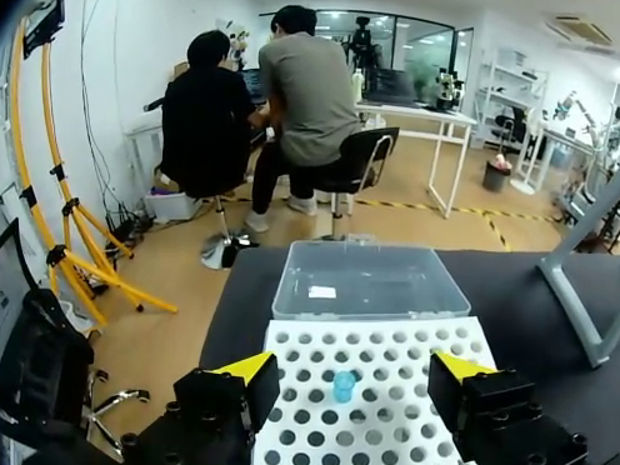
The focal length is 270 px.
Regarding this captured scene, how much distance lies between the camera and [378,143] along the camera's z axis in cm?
88.7

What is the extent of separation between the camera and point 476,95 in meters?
3.367

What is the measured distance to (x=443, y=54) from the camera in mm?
4053

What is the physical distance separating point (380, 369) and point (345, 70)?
1.191m

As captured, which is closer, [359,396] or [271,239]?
[359,396]

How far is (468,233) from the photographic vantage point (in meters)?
1.582

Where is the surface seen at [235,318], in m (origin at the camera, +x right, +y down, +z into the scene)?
(-0.070, 0.076, 0.228)

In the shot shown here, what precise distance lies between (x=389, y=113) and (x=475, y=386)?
1.511 meters

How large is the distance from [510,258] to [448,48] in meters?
5.870

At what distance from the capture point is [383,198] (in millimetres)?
1971

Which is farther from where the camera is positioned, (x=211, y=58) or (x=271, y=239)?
(x=271, y=239)

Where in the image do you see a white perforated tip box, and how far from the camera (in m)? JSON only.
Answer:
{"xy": [364, 459], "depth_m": 0.083}

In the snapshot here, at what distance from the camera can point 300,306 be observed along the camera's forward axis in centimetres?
21.1

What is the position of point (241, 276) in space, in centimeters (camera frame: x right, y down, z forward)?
(-7.3, 4.5, 27.2)

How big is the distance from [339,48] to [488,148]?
3.634m

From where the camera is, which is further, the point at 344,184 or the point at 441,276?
the point at 344,184

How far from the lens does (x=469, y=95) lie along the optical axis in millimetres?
3534

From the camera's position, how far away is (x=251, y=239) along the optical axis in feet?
5.255
